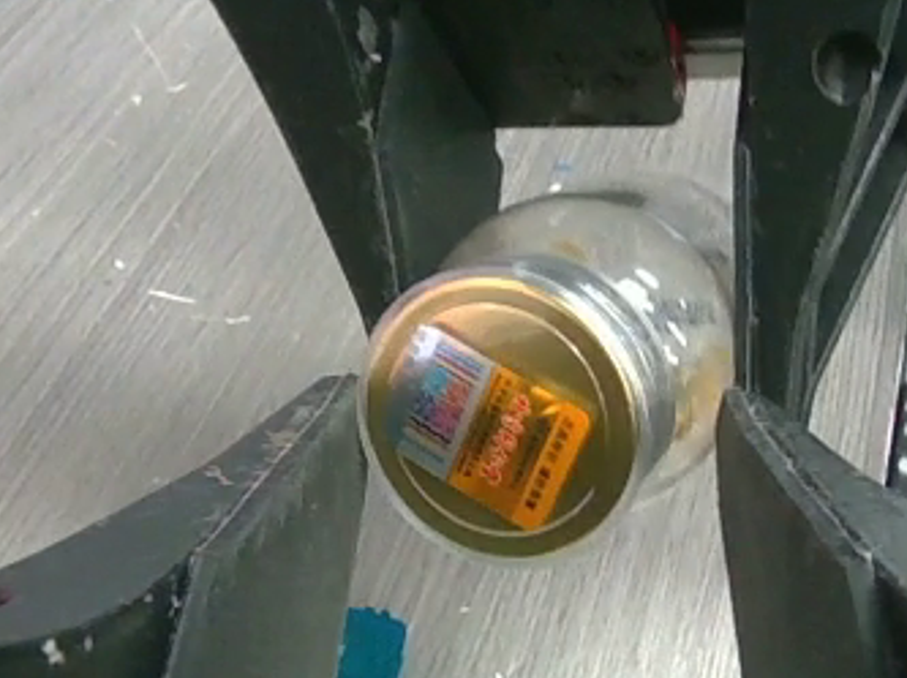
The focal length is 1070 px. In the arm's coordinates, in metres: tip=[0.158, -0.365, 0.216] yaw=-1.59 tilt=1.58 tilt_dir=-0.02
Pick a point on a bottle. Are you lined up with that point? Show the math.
Bottle: pixel (546, 382)
Where the gripper would land if lowered vertically: (540, 406)
Offset right in the image ≈ -0.002 m
Offset up in the image ≈ -0.008 m (measured parallel to the ground, though from here the point appears above the landing spot)
Image right, in the arm's axes = (cos(yaw), sin(yaw)) = (cos(-1.59), sin(-1.59)) = (-0.019, -1.000)
Image up, in the arm's axes = (-sin(yaw), cos(yaw)) = (1.000, -0.019)
Move = offset right * image right + offset up * image up = -0.002 * (-0.019, -1.000) + (-0.008) * (1.000, -0.019) = (-0.008, 0.002) m
Target = tip + move = (0.158, -0.365) + (-0.008, 0.002) = (0.150, -0.363) m
Length of the move = sqrt((-0.008)^2 + 0.002^2) = 0.008 m
Lined up (within 0.02 m)? 0.008 < 0.02, so yes
